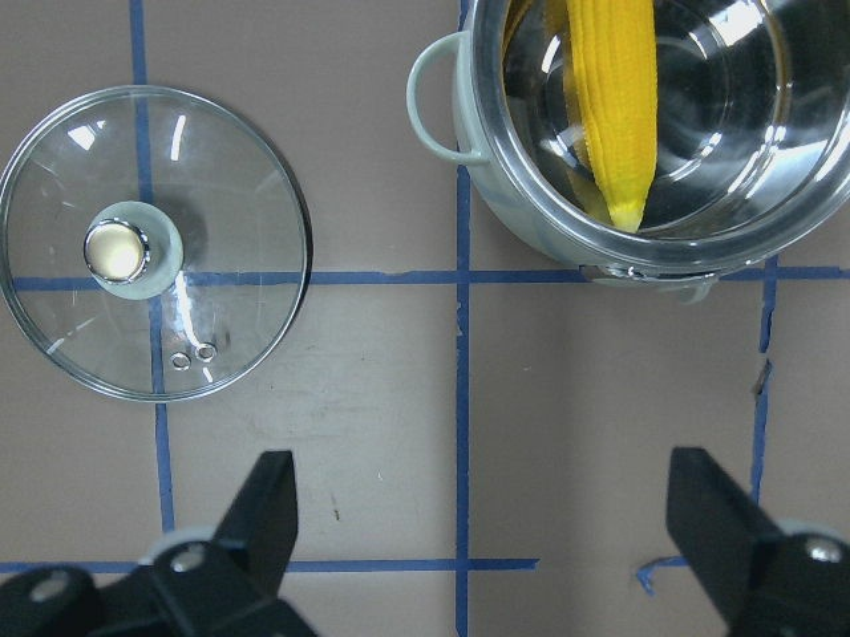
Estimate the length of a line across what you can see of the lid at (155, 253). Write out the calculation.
True size ≈ 24.0 cm
Edges: (155, 86), (155, 401)
Apparent size = 401 − 86 = 315 px
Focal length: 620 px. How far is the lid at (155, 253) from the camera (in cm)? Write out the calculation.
Depth = focal length × true size ÷ apparent size = 620 × 24.0 ÷ 315 = 47.2 cm
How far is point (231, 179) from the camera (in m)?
0.47
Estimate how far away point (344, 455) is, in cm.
50.1
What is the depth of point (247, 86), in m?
0.46
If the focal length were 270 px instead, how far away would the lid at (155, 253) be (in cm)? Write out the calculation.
Depth = focal length × true size ÷ apparent size = 270 × 24.0 ÷ 315 = 20.6 cm
